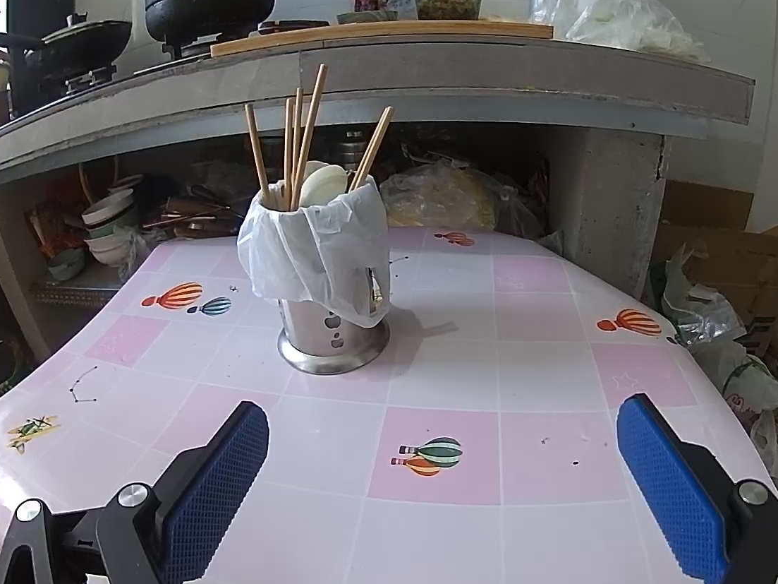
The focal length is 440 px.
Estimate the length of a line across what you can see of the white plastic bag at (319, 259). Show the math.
Physical size ≈ 13.1 cm
Endpoints: (245, 270), (388, 249)
Apparent size = √((388 - 245)² + (270 - 249)²) = 145 px
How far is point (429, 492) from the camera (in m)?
0.29
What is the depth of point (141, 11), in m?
0.86
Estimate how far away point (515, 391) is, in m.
0.39
